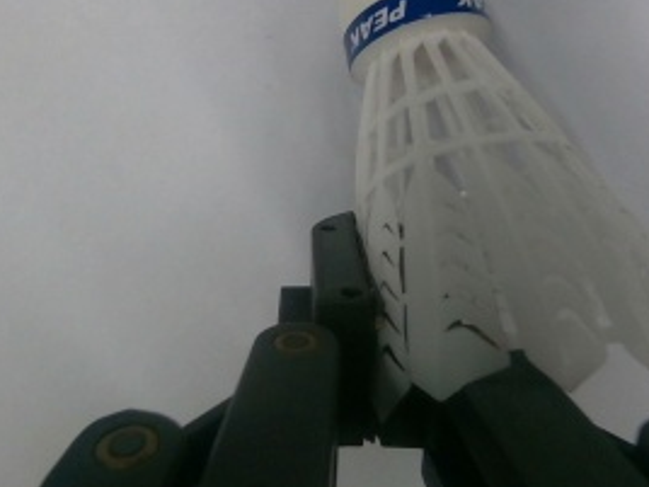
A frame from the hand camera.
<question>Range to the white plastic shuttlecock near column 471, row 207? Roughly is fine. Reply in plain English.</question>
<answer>Looking through the camera, the white plastic shuttlecock near column 471, row 207 is about 65 mm away.</answer>
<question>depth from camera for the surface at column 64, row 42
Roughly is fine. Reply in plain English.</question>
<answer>From the lens, the surface at column 64, row 42 is about 114 mm away.</answer>
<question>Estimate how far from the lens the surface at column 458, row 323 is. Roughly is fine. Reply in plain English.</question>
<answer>From the viewpoint of this photo, the surface at column 458, row 323 is 68 mm away.</answer>
